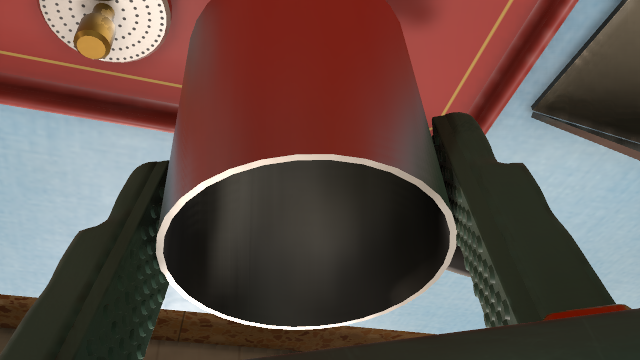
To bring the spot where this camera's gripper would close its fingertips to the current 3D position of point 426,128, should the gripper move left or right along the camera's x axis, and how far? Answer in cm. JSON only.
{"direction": "right", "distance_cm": 2.9}

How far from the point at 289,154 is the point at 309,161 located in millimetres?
91

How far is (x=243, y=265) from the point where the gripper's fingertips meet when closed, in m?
0.033

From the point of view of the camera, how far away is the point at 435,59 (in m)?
0.258

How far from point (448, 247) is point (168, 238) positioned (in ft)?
0.213

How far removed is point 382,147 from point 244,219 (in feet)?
0.236

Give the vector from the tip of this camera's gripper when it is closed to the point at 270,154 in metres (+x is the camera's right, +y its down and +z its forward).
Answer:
(-0.005, -0.002, -0.046)

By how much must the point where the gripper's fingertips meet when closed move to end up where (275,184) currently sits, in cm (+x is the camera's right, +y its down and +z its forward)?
(-1.1, 0.4, 3.5)

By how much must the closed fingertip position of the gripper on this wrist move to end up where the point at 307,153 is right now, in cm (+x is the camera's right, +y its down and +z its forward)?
(0.2, -0.2, -4.7)

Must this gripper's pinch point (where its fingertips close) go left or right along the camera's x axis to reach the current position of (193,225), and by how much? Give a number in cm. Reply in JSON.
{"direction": "left", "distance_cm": 3.0}

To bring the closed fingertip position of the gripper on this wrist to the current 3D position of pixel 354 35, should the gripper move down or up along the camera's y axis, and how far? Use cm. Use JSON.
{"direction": "up", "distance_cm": 3.2}

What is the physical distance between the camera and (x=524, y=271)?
0.089m

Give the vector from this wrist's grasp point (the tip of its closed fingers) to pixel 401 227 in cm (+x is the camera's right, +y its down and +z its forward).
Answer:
(2.7, 1.6, 0.7)

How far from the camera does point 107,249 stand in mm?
116

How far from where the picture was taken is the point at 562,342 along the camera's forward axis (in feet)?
0.199

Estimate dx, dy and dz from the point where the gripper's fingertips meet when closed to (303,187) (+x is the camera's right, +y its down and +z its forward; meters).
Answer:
(-0.002, 0.005, 0.036)

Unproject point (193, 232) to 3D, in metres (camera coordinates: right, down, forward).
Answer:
(-0.034, 0.014, 0.151)

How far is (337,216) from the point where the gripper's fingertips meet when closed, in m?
0.031

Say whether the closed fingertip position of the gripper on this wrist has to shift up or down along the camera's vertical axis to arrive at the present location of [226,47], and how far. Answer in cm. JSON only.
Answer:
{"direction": "up", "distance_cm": 2.9}

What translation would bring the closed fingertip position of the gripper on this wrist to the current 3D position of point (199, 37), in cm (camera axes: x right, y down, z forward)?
(-2.9, -3.6, 0.1)
